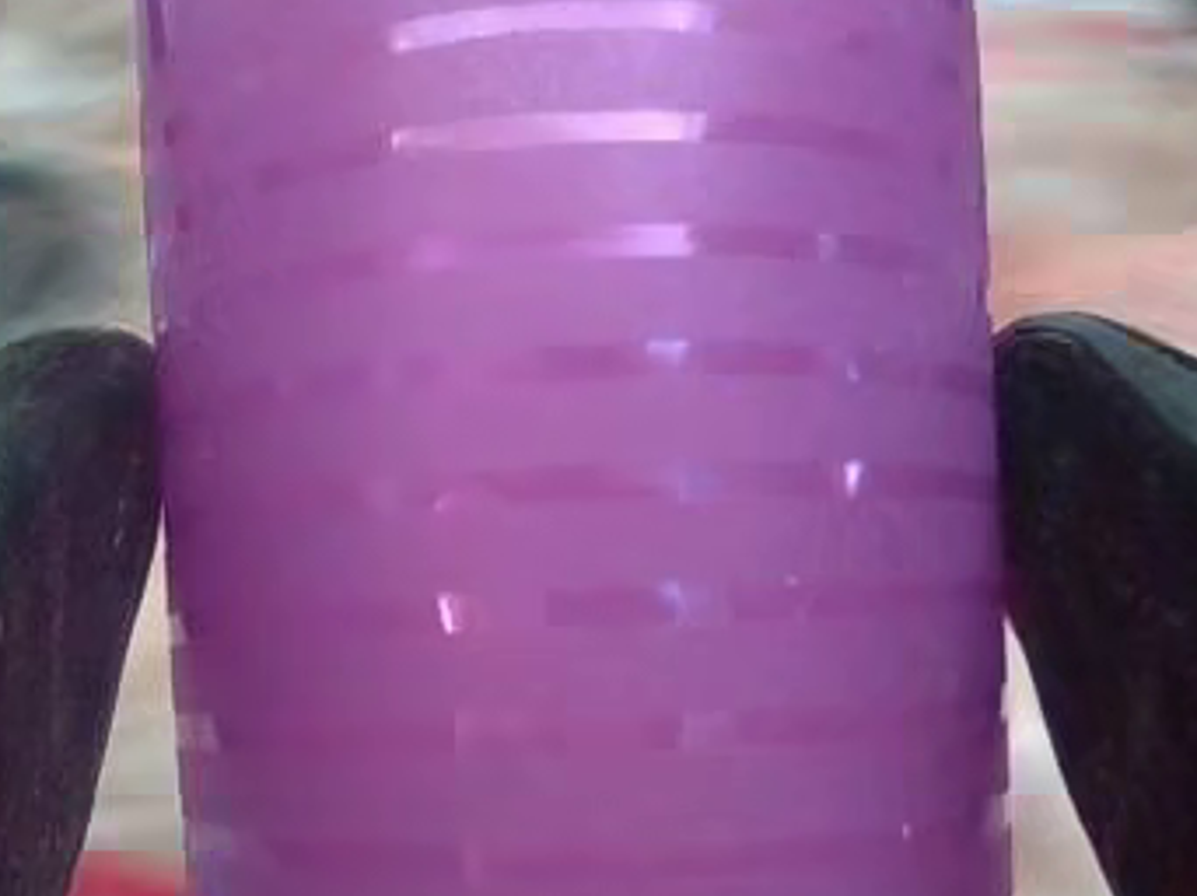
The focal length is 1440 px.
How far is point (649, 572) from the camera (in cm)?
7.9
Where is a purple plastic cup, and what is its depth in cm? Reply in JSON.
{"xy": [568, 166], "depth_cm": 8.3}
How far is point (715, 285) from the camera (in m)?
0.082
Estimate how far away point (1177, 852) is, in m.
0.075
